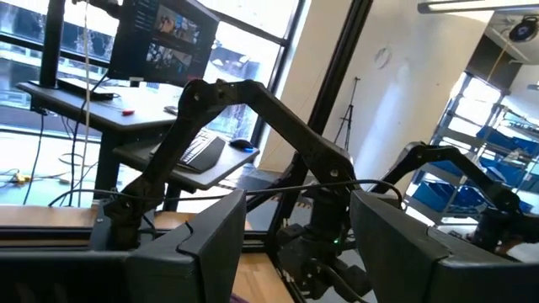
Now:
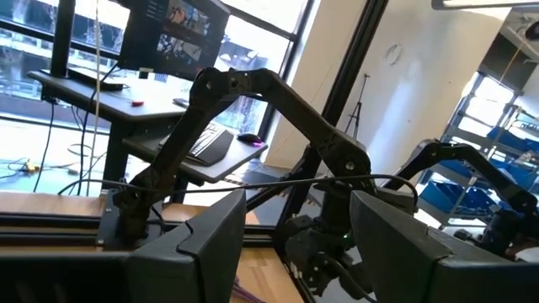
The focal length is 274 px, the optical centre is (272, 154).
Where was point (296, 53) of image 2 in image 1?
[287, 58]
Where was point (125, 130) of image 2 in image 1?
[116, 139]
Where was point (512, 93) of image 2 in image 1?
[499, 92]
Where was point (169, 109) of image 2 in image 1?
[160, 118]
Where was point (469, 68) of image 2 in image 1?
[456, 70]
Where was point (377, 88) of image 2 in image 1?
[368, 91]
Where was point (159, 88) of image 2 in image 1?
[150, 96]
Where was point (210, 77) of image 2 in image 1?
[198, 88]
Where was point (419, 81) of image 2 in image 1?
[409, 83]
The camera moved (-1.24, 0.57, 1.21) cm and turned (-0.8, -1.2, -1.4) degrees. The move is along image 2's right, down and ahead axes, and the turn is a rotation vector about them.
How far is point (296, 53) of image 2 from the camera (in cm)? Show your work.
In image 1: (287, 58)
Lens distortion: small
Without the rotation = (287, 58) rotated by (0.8, 1.2, 1.4) degrees = (295, 54)
Disparity in x = 295 - 296 = -1 px, too small to triangulate
Depth by eye ~ 332.1 cm
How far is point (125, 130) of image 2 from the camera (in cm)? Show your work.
In image 1: (116, 139)
Lens distortion: small
Without the rotation = (116, 139) rotated by (0.8, 1.2, 1.4) degrees = (124, 132)
Disparity in y = 132 - 130 = 2 px, too small to triangulate
Depth by eye ~ 88.8 cm
